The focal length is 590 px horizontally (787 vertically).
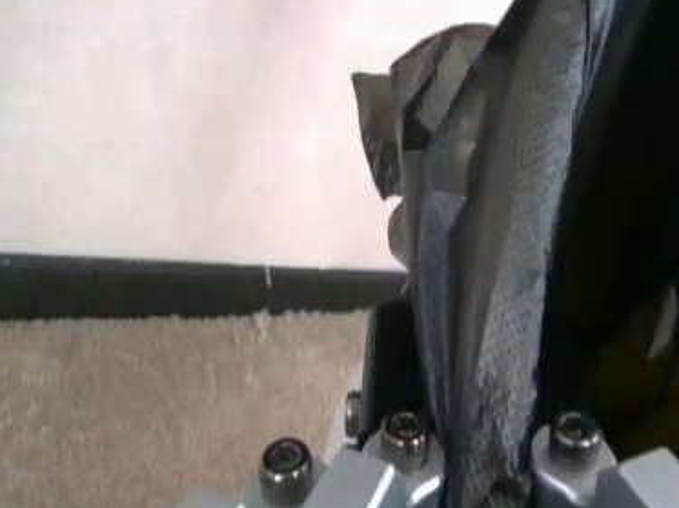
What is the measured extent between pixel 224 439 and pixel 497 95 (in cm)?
49.9

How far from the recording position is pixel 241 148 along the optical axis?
0.519 meters

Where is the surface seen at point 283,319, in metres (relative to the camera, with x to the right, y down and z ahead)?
(-0.061, 0.056, 0.675)

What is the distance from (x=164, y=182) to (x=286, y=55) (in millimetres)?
128

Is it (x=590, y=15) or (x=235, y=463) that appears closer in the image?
(x=590, y=15)

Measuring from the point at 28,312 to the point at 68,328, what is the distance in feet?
0.108

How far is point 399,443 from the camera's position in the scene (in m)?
0.090

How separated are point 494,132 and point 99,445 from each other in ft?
1.541

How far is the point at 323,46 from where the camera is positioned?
1.601 ft

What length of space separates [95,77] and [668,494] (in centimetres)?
42.2

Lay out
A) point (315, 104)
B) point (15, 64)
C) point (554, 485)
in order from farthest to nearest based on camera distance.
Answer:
1. point (315, 104)
2. point (15, 64)
3. point (554, 485)

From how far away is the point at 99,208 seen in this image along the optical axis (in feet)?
1.602

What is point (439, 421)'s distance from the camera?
0.095 metres

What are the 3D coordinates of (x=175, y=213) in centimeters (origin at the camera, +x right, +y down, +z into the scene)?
(-13.9, -2.5, 52.8)

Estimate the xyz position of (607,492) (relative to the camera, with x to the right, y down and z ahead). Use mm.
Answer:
(36, 24, 75)

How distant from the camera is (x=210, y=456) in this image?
0.537m

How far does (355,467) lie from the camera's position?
8.1cm

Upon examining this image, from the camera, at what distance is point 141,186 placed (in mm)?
494

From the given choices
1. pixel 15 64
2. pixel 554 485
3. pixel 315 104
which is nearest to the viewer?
pixel 554 485

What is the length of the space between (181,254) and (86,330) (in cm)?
9.3

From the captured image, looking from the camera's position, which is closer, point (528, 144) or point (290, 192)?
point (528, 144)

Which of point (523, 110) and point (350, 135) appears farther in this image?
point (350, 135)

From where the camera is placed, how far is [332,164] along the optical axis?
58.0cm
